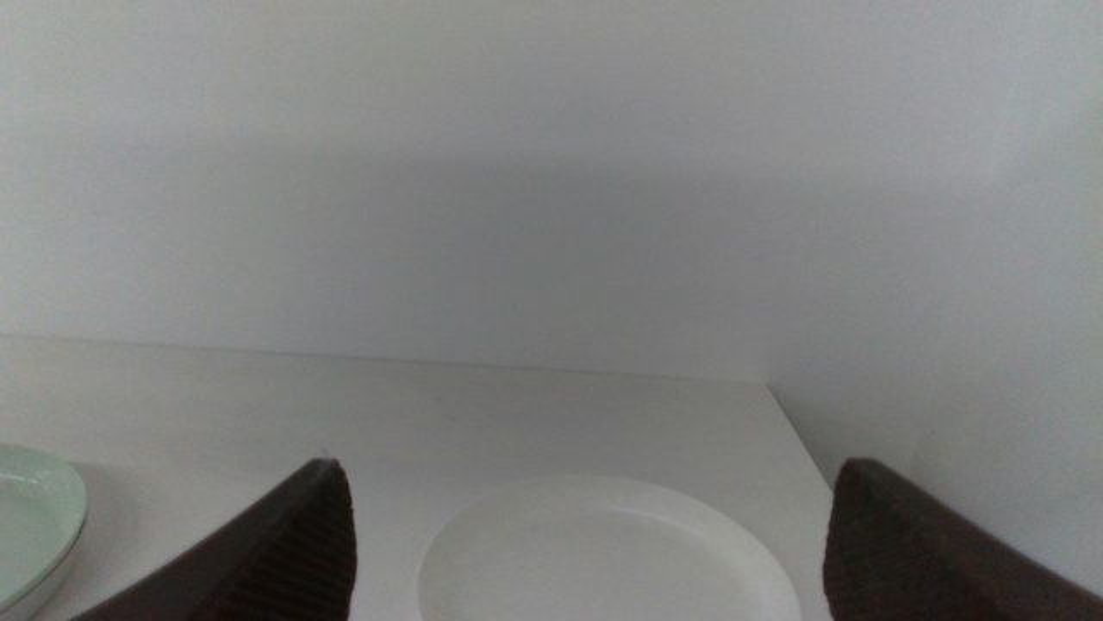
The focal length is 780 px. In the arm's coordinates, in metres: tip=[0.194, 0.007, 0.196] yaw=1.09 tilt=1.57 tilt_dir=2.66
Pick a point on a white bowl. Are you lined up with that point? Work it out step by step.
White bowl: at (607, 556)
Going straight down, the gripper lands: below the picture
Error right in the picture ≈ 0.047 m
Error up in the picture ≈ 0.257 m
Picture right, in the arm's axes = (cos(yaw), sin(yaw)) = (cos(1.09), sin(1.09)) = (0.462, 0.887)
Picture up, in the arm's axes = (-sin(yaw), cos(yaw)) = (-0.887, 0.462)
Move = error right · picture right + error up · picture up = 0.047 · (0.462, 0.887) + 0.257 · (-0.887, 0.462) = (-0.206, 0.160) m
Target = tip + move = (0.194, 0.007) + (-0.206, 0.160) = (-0.012, 0.167) m
Distance to move = √((-0.206)² + 0.160²) = 0.261 m
Lined up (within 0.02 m)? 0.261 ≥ 0.02, so no
